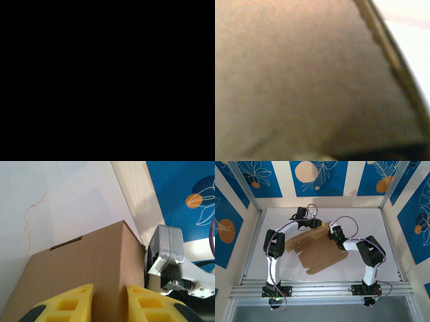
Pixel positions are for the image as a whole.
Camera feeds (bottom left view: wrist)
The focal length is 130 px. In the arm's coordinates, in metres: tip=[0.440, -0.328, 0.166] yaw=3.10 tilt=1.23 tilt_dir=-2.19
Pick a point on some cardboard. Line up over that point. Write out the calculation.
Cardboard: at (84, 265)
Where the gripper would land: (109, 290)
Error right in the image ≈ 0.002 m
Error up in the image ≈ 0.023 m
Image right, in the arm's axes = (cos(yaw), sin(yaw)) = (cos(3.10), sin(3.10)) = (-0.999, 0.042)
Image up, in the arm's axes = (-sin(yaw), cos(yaw)) = (-0.042, -0.999)
Move = error right × image right + error up × image up = 0.002 × (-0.999, 0.042) + 0.023 × (-0.042, -0.999) = (-0.003, -0.023) m
Goal = tip + move = (0.440, -0.328) + (-0.003, -0.023) = (0.437, -0.351) m
Length of the move = √((-0.003)² + (-0.023)²) = 0.023 m
Lined up before the move (within 0.02 m)? 0.023 ≥ 0.02, so no
